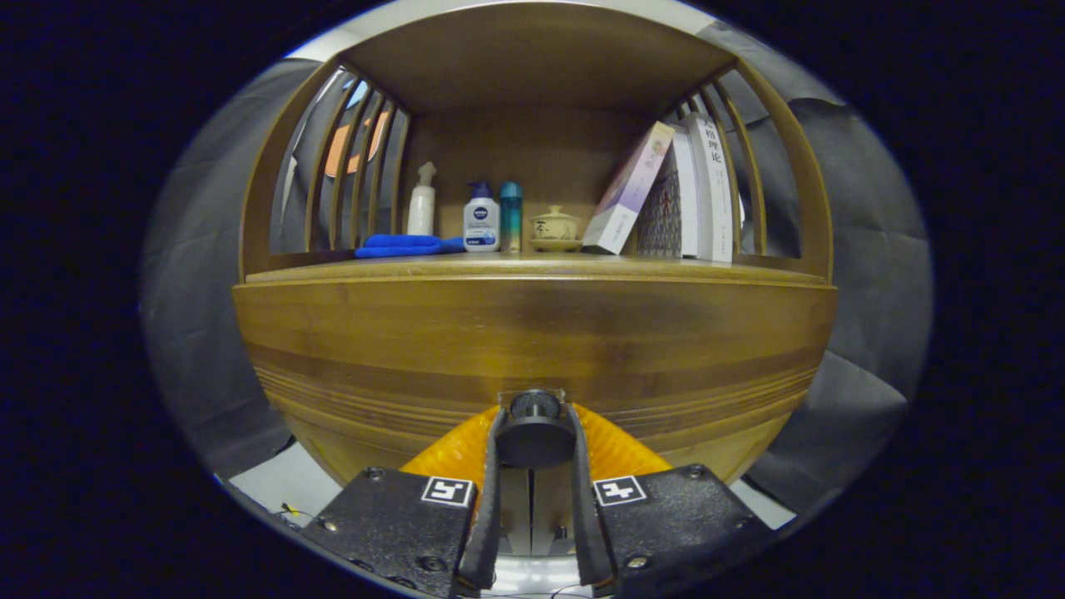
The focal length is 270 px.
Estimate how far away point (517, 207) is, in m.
0.42
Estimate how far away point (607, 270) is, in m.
0.13
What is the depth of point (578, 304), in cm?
13.0
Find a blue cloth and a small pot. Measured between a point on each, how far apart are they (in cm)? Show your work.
Blue cloth: at (442, 246), depth ≈ 32.5 cm
Small pot: at (552, 225), depth ≈ 37.5 cm
Difference in the image plane ≈ 15.2 cm
Depth difference = 37.5 - 32.5 = 5.0 cm
Straight-line distance = √(difference in the image plane² + depth difference²) = √(15.2² + 5.0²) = 16.0 cm
